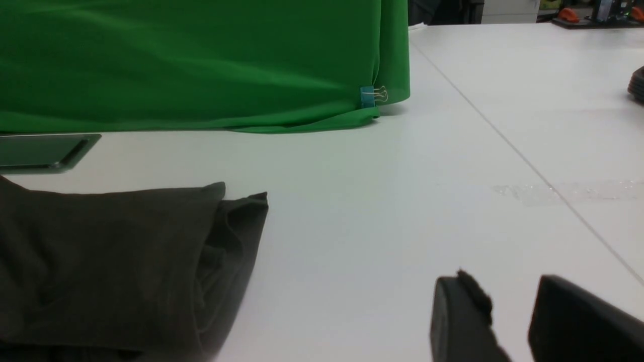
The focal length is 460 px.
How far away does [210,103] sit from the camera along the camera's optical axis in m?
0.66

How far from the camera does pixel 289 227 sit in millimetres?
460

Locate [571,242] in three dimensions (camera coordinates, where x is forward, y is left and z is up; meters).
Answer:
(0.429, -0.224, -0.049)

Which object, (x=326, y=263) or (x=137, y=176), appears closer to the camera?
(x=326, y=263)

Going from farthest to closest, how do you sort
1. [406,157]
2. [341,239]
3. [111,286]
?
[406,157], [341,239], [111,286]

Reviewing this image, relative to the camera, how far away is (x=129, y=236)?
15.67 inches

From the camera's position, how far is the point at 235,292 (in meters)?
0.37

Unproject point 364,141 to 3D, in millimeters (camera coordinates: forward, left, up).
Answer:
(629, -45, 66)

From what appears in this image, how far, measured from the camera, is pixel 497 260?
0.41m

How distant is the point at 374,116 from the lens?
0.68m

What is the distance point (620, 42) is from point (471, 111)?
602 mm

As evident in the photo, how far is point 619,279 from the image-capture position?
38.4cm

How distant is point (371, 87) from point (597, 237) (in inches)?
14.22

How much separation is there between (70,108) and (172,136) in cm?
15.1

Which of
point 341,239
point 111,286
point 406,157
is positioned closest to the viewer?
point 111,286

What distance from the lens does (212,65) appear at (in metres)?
0.64

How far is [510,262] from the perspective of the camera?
40.6cm

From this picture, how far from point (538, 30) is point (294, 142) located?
87.5 cm

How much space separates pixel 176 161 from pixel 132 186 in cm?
7.2

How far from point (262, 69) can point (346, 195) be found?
0.25m

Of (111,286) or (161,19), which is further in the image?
(161,19)

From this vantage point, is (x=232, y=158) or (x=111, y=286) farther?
(x=232, y=158)

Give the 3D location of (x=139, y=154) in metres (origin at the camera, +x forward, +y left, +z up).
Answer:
(0.605, 0.254, 0.046)
